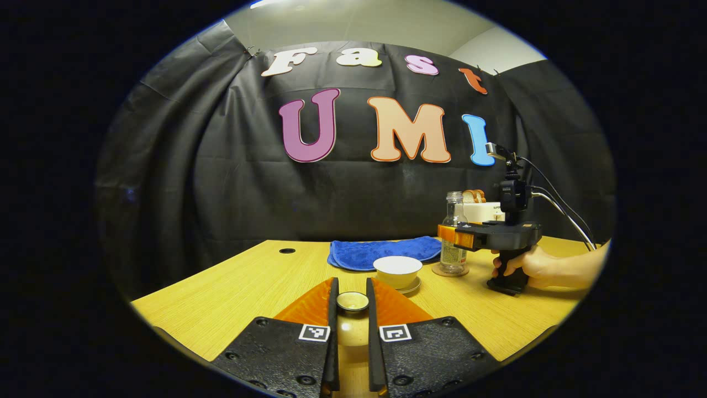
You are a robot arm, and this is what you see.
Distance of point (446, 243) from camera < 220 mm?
no
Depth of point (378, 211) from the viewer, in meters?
Its depth is about 0.649 m.
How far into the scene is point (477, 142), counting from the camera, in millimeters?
Somewhere near 637 mm.
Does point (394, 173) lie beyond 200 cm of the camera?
no
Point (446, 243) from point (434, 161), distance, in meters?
About 0.446 m.
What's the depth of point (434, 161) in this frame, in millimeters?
Around 631 mm.
